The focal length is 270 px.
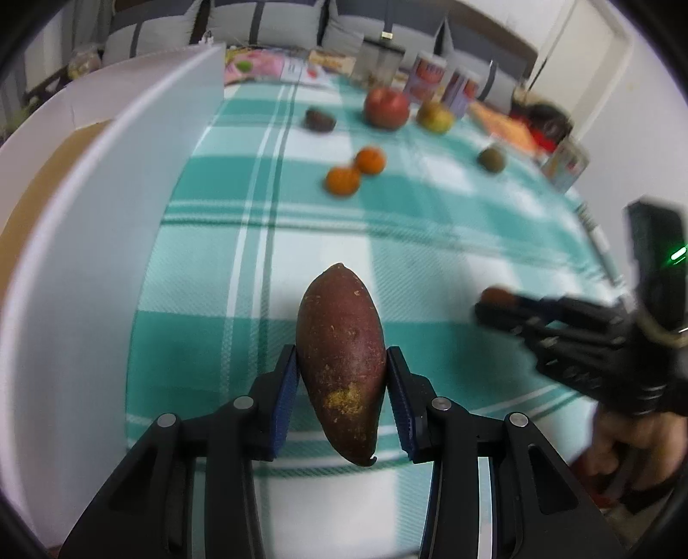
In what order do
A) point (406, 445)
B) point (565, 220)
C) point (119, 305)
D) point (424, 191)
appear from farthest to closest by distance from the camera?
point (565, 220)
point (424, 191)
point (119, 305)
point (406, 445)

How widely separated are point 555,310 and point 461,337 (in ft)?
0.265

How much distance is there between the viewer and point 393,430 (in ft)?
0.480

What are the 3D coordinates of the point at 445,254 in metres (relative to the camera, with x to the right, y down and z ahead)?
(0.098, -0.028, 0.233)

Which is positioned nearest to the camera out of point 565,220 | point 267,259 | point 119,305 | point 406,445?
point 406,445

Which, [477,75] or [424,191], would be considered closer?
[424,191]

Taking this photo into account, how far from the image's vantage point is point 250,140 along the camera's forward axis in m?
0.259

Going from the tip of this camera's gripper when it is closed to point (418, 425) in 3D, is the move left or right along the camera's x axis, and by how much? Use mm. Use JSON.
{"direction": "right", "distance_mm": 24}

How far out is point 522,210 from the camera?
1.092ft

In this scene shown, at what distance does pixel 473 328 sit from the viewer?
198 mm

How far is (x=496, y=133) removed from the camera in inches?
18.14

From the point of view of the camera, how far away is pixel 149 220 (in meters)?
0.160

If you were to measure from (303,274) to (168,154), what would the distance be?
0.162 m

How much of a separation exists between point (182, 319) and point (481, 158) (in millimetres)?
453

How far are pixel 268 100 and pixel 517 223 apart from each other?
409 mm

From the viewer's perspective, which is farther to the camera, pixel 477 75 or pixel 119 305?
pixel 477 75

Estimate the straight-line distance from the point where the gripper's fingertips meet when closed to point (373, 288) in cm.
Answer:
7.7

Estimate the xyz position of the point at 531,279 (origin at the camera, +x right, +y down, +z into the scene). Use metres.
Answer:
(0.224, -0.006, 0.254)

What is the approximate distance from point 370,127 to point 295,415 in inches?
14.31

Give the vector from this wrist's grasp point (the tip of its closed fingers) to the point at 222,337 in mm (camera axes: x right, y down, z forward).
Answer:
(-74, -2, 22)

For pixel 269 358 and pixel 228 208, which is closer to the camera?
pixel 269 358

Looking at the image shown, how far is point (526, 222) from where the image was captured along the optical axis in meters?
0.317

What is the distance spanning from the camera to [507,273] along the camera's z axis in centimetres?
24.5

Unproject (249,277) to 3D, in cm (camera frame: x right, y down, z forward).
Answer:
(-6.4, -0.5, 17.8)

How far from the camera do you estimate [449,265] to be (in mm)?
227

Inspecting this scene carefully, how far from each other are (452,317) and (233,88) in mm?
477

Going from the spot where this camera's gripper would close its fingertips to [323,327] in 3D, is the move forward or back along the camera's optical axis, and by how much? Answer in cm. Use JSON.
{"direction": "back", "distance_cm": 2.6}
